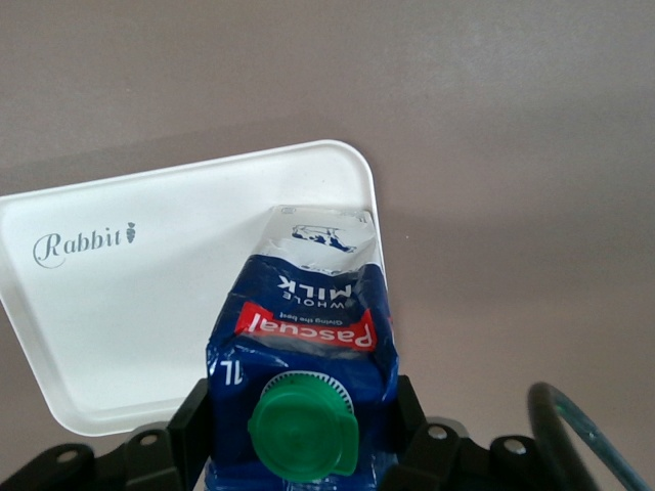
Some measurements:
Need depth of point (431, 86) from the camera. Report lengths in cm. About 28.8 cm.
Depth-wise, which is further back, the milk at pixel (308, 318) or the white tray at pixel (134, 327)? The white tray.
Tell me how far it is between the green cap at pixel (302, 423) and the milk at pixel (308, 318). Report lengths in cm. About 4.1 cm.
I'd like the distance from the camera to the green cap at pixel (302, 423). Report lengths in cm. About 12.0 cm.
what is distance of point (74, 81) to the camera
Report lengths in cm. About 27.8 cm.
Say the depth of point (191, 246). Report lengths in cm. About 31.2 cm.
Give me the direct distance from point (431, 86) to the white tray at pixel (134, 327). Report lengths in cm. About 30.5 cm.
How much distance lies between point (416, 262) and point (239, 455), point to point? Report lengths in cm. About 22.7 cm.
